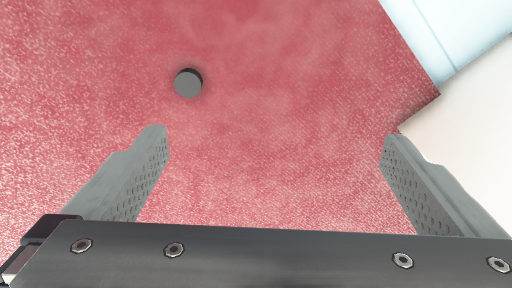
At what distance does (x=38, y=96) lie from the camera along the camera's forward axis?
45.4 cm

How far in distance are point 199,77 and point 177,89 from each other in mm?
35

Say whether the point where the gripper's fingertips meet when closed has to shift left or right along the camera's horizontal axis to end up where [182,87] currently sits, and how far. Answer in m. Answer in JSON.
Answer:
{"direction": "left", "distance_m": 0.112}

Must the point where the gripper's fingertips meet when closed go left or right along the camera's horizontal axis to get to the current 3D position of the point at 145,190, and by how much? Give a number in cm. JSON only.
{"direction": "left", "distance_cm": 5.7}

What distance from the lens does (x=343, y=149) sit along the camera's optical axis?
20.55 inches

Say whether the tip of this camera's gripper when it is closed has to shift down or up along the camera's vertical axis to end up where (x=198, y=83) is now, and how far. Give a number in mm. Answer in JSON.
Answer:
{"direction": "up", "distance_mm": 85}

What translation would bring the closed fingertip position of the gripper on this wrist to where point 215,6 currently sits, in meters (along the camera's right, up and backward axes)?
(-0.062, 0.179, -0.243)

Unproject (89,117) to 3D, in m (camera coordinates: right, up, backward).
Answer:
(-0.252, 0.040, -0.474)

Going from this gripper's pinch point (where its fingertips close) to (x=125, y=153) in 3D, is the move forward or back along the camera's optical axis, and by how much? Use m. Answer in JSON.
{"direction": "back", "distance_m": 0.033}

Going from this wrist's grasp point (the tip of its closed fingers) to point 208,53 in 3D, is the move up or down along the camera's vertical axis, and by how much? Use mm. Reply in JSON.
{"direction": "up", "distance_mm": 127}

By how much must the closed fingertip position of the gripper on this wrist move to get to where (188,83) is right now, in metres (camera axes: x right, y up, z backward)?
(-0.103, 0.085, -0.271)

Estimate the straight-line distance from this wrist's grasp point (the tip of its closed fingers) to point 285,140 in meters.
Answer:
0.35

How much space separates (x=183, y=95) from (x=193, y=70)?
38mm

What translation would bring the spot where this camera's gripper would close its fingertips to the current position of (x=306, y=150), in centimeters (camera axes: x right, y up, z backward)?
(7.4, -1.0, -35.6)

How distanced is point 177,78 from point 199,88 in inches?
1.27

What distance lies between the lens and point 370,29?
16.91 inches

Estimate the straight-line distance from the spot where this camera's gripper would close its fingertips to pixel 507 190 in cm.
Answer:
30.1

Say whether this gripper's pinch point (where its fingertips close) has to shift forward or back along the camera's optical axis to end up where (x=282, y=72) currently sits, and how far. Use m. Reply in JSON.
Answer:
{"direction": "forward", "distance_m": 0.290}

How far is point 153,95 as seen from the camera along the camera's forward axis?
0.46 meters

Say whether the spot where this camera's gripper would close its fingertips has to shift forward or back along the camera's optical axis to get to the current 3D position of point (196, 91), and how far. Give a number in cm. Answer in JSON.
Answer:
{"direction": "forward", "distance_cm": 27.7}
